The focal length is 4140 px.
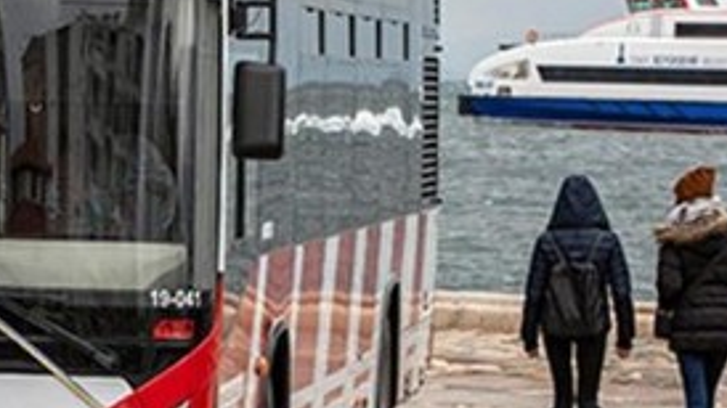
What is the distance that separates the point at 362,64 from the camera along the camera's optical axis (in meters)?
19.6

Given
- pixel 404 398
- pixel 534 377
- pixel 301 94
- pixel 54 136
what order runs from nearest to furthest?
pixel 54 136, pixel 301 94, pixel 404 398, pixel 534 377

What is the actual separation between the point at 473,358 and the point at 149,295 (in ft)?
52.5

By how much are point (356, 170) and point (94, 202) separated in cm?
513

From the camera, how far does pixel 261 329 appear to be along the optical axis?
1606 cm

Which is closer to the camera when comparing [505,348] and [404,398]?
[404,398]

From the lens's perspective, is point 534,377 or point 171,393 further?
point 534,377

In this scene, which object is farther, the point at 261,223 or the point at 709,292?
the point at 709,292

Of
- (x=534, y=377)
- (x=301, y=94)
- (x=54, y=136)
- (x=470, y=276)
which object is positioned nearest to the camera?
(x=54, y=136)

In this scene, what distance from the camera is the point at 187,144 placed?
1453cm

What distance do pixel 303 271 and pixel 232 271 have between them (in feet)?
8.15

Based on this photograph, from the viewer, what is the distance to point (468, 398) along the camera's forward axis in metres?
26.9

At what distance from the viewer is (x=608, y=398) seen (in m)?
27.1

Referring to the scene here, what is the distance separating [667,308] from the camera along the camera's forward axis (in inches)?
798

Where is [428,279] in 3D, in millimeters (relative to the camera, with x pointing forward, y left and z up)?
(23056, -362, -421)

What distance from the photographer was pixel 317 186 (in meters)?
18.0

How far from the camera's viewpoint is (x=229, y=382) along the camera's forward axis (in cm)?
1510

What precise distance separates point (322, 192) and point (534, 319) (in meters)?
2.37

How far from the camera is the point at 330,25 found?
18.5 meters

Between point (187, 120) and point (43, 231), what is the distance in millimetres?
656

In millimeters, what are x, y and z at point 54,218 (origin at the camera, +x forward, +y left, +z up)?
(14381, 1076, -51)

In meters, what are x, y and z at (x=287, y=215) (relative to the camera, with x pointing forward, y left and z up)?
(16.83, 0.31, -0.05)

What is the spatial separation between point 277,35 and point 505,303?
17245 mm
